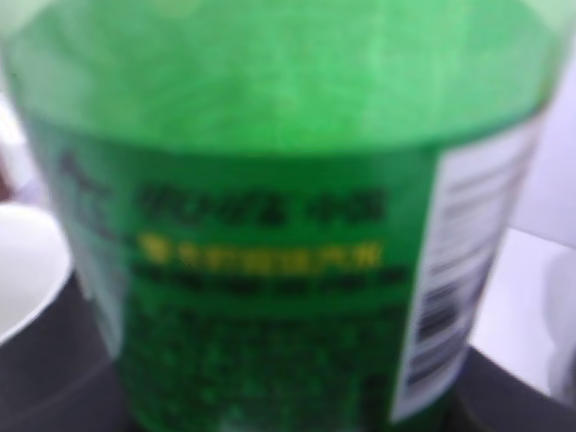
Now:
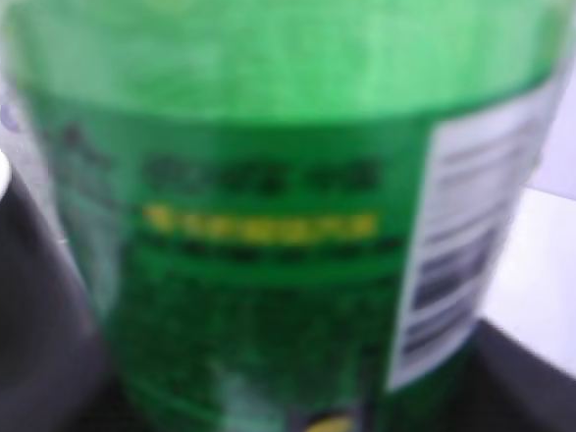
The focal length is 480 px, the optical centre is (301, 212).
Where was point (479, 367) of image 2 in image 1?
on the gripper
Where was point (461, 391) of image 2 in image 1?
on the gripper
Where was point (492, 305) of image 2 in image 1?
hidden
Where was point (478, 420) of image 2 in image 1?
on the gripper
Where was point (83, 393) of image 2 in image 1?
on the gripper
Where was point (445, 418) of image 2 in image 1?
on the gripper
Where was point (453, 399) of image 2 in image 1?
on the gripper
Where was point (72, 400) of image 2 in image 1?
on the gripper
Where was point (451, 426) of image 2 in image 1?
on the gripper
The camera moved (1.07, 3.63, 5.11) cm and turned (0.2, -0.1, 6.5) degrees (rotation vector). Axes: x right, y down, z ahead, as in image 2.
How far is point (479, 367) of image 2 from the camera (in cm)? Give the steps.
Same point in image 1: it moves with the camera, so can't triangulate
Depth by eye ≈ 7.8 cm
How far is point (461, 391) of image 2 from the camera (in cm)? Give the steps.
Same point in image 1: it moves with the camera, so can't triangulate
Depth by eye ≈ 7.3 cm
